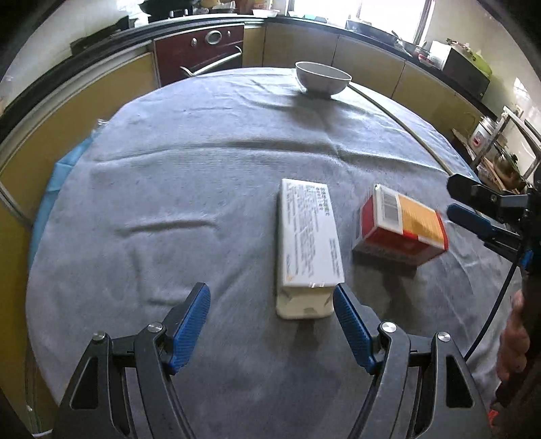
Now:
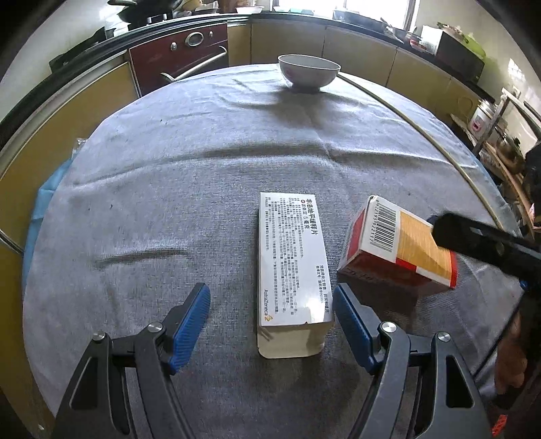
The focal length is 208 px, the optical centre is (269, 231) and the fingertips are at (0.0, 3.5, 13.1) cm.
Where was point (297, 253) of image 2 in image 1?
[314, 228]
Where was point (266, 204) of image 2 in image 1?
[287, 188]
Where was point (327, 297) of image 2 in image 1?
[338, 265]
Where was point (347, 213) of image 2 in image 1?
[353, 203]
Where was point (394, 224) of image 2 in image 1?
[396, 206]
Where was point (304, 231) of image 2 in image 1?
[318, 212]
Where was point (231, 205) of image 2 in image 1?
[254, 188]
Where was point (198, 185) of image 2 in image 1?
[223, 169]
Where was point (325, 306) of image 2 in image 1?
[337, 272]
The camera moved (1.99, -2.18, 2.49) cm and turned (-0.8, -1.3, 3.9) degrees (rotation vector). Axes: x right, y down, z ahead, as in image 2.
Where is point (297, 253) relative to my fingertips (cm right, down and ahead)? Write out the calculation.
In image 1: (314, 228)
Lens distortion: small
Corrected for the turn = (314, 228) rotated by (0.8, 1.3, -3.9) degrees = (319, 222)
Shift in y = 222 - 253 = -31 px
Pixels from centre = 222 - 231 = -9 px
Depth = (focal length * move down - pixels from centre * move ahead) / shift = (208 * (-2.18) - (-9) * 2.49) / (-31) = (-453.44 - (-22.41)) / (-31) = -431.03 / (-31) = 13.9 cm
Right of the camera = (x - centre x) * depth / focal length = (297 - 269) * 13.9 / 208 = 1.9 cm
Down from the camera = (y - centre y) * depth / focal length = (253 - 231) * 13.9 / 208 = 1.5 cm
Offset = (right, down, depth) - fingertips = (1.9, 1.5, 13.9) - (0.0, 3.5, 13.1) = (1.9, -2.0, 0.8) cm
Would the fingertips close on that exact spot? maybe
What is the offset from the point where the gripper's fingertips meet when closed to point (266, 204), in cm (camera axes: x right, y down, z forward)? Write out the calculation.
In image 1: (287, 188)
Lens distortion: small
Corrected for the turn = (287, 188) rotated by (0.8, 1.3, -3.9) degrees = (289, 184)
Shift in x = 289 - 266 = 23 px
Pixels from centre = 289 - 269 = 20 px
Depth = (focal length * move right - pixels from centre * move ahead) / shift = (208 * 1.99 - 20 * 2.49) / 23 = (413.92 - 49.8) / 23 = 364.12 / 23 = 15.8 cm
Right of the camera = (x - centre x) * depth / focal length = (266 - 269) * 15.8 / 208 = -0.2 cm
Down from the camera = (y - centre y) * depth / focal length = (204 - 231) * 15.8 / 208 = -2.1 cm
Offset = (right, down, depth) - fingertips = (-0.2, -2.1, 15.8) - (0.0, 3.5, 13.1) = (-0.2, -5.6, 2.7) cm
Would the fingertips close on that exact spot? no
